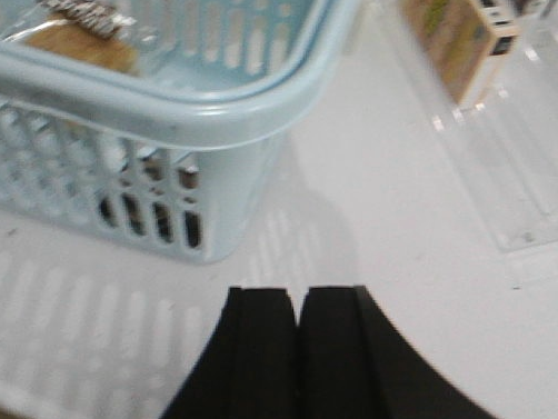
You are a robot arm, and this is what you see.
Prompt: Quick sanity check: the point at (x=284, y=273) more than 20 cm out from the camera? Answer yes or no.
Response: Yes.

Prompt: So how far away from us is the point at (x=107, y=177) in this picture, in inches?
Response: 11.9

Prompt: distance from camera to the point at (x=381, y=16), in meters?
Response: 0.551

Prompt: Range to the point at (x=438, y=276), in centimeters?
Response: 39.4

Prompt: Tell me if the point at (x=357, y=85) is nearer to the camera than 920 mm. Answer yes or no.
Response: Yes.

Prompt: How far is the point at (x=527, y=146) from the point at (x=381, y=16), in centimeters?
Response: 19.7

